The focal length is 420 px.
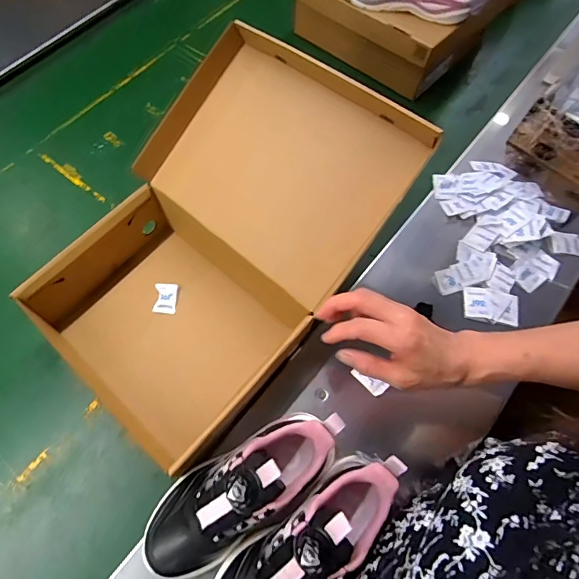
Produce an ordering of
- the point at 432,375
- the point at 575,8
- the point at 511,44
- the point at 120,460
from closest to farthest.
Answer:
the point at 432,375 → the point at 120,460 → the point at 511,44 → the point at 575,8

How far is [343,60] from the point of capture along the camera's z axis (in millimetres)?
827

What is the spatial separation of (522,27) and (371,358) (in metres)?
0.870

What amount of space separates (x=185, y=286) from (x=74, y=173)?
12.38 inches

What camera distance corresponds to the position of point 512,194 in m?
0.659

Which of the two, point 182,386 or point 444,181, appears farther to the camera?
point 444,181

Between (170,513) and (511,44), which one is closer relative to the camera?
(170,513)

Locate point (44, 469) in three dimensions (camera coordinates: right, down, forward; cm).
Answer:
(-31.7, 23.0, 53.2)

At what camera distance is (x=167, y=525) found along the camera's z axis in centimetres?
45.4

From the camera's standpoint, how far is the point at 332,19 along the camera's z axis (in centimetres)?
76.3

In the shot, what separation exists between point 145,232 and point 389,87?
54.3 cm

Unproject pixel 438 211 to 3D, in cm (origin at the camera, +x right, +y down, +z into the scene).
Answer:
(22.9, -12.6, 67.3)

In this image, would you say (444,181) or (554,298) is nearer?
(554,298)

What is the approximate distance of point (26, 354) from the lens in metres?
0.585

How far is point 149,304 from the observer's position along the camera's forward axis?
0.617 m

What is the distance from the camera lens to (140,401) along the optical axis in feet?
1.864

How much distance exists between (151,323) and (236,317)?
0.125 metres

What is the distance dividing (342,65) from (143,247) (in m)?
0.561

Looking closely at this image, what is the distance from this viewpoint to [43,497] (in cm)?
52.1

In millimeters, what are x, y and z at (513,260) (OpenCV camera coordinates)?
(320, -45, 639)

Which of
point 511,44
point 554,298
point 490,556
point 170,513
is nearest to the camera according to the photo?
point 490,556

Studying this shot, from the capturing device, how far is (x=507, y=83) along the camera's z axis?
863mm

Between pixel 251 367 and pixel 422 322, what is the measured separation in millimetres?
287
